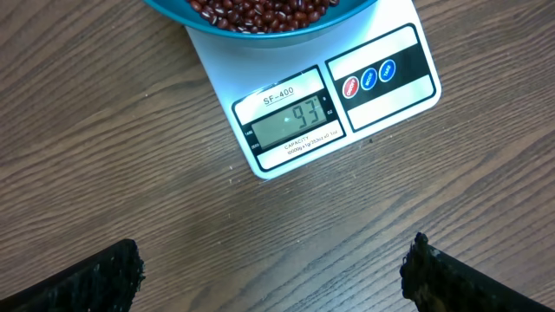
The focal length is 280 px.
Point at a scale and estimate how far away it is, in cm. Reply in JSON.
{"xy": [310, 94], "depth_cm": 20.2}
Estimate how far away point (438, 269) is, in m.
0.08
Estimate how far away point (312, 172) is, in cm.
22.4
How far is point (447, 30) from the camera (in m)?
0.22
